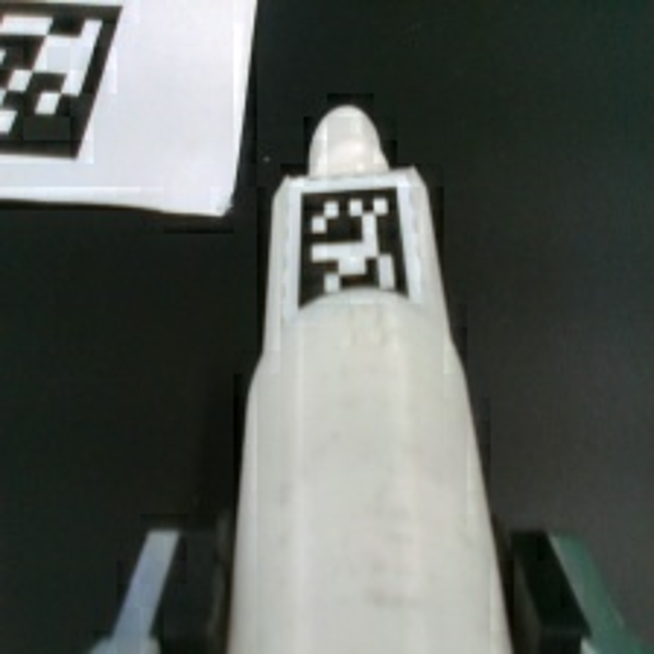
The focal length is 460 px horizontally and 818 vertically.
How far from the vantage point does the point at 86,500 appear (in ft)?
0.35

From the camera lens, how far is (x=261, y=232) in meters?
0.14

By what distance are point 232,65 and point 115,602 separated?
106 millimetres

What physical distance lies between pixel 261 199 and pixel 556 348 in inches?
3.44

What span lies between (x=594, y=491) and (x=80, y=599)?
117 mm

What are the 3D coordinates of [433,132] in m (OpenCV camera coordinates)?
(0.034, -0.036, 0.154)

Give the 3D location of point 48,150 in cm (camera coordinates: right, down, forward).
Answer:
(-8.8, -3.0, 14.4)

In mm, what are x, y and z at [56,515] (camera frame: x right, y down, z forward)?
(-62, 25, 105)

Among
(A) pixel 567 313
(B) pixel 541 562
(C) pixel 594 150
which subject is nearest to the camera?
(B) pixel 541 562

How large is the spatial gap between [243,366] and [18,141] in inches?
3.48

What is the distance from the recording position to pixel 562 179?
0.15 m

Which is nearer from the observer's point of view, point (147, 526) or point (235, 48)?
point (147, 526)

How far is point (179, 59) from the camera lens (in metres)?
0.16

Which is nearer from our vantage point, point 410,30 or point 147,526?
point 147,526

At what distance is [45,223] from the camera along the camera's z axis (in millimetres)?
135

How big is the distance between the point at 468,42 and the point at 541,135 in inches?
1.38

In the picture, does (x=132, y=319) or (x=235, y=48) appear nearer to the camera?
(x=132, y=319)

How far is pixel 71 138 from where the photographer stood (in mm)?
147

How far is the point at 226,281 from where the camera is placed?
130mm

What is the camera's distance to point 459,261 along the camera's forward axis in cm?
13.5

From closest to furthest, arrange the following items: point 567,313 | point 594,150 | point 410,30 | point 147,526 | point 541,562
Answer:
1. point 541,562
2. point 147,526
3. point 567,313
4. point 594,150
5. point 410,30

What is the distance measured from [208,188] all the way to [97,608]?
0.07 m

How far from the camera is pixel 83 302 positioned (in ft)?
0.41
